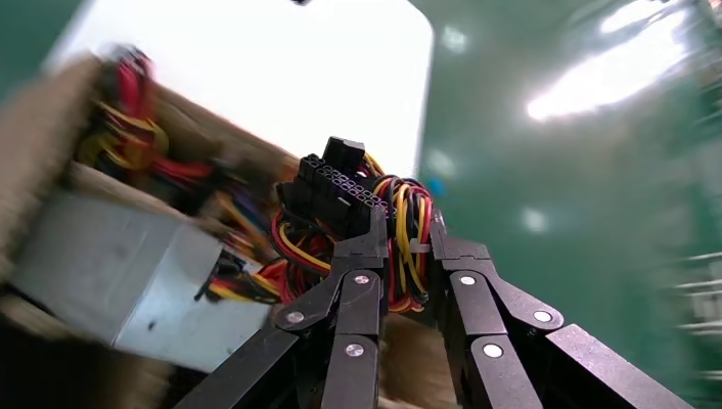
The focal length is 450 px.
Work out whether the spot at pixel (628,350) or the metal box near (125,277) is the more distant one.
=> spot at pixel (628,350)
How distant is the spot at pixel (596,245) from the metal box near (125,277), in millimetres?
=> 2386
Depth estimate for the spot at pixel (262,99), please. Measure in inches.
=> 26.3
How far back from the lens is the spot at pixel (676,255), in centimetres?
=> 276.4
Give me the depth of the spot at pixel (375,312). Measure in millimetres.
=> 99
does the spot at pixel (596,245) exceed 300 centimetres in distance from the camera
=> no
